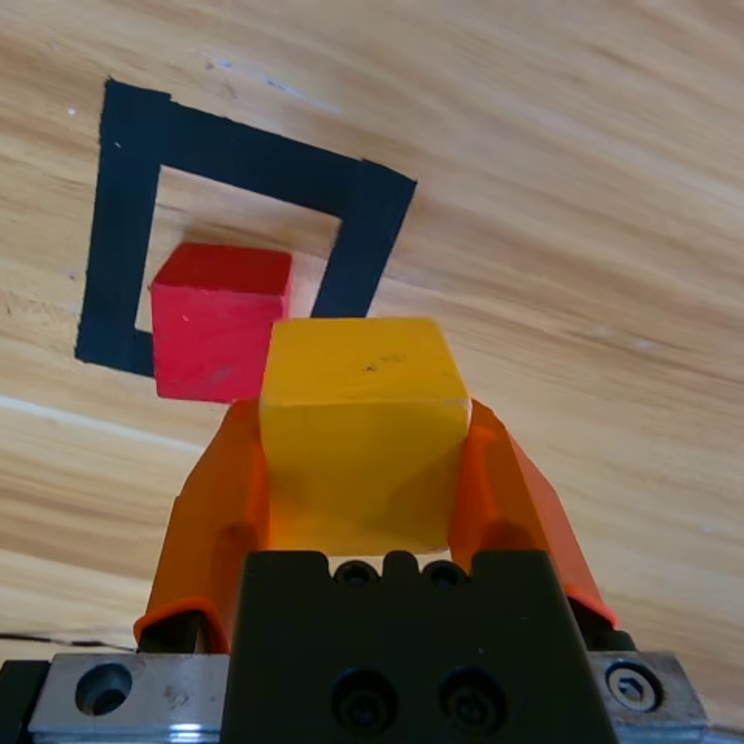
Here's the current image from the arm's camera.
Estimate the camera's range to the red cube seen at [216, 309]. 18.2 cm
